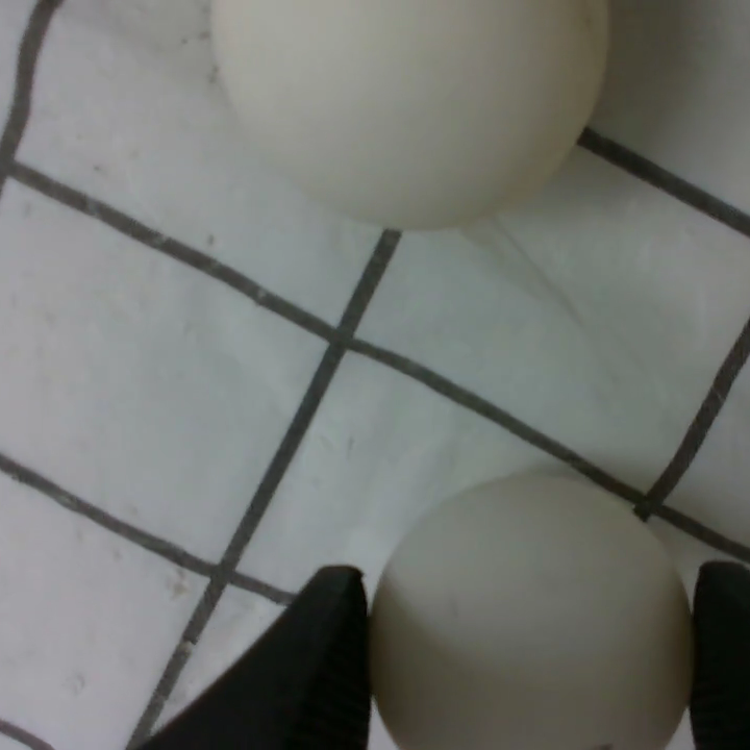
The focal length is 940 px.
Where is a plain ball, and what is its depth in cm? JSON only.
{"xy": [414, 102], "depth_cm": 9.1}
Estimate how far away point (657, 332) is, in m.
0.127
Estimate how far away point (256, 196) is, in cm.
12.3
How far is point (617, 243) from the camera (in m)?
0.124
